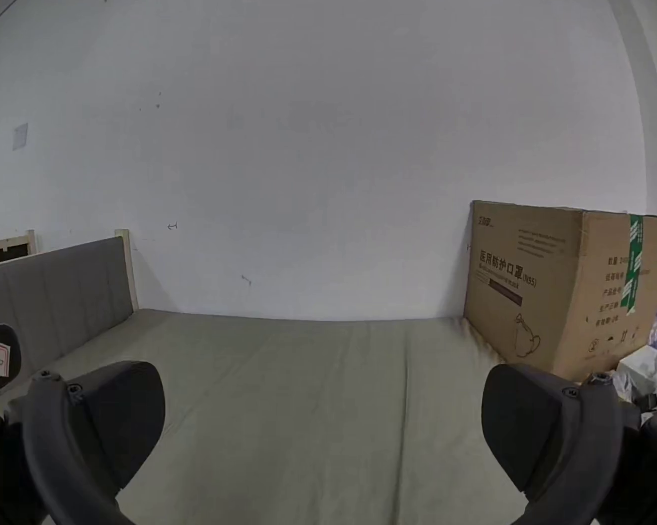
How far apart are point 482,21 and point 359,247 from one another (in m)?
1.188

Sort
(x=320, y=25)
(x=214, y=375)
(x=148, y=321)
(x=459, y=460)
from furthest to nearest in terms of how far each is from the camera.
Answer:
(x=148, y=321) > (x=320, y=25) > (x=214, y=375) > (x=459, y=460)

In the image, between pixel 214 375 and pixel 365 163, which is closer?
pixel 214 375

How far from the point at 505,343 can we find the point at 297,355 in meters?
0.677

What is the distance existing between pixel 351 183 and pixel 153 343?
0.944m

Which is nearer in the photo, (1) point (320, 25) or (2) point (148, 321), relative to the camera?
(1) point (320, 25)

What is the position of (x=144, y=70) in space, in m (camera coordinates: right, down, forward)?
(-0.872, -0.875, 0.932)

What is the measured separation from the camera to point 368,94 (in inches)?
37.44

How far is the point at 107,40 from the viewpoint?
2.881 feet

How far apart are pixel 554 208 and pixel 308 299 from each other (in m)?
0.919

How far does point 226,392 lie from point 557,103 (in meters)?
1.729

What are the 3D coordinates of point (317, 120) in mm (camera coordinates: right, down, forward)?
(-41, -536, 982)

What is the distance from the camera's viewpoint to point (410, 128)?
978mm

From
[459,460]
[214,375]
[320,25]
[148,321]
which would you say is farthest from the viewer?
[148,321]

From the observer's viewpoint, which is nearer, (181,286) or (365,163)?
(365,163)

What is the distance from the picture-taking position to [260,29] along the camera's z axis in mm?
889

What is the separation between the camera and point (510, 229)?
2.585ft

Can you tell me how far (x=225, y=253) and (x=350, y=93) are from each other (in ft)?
2.664

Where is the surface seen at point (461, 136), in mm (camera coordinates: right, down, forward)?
(533, -487, 975)

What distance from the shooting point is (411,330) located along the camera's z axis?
1.044 metres

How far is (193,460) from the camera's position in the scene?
1.447ft

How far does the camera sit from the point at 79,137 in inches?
39.77

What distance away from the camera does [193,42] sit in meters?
0.902
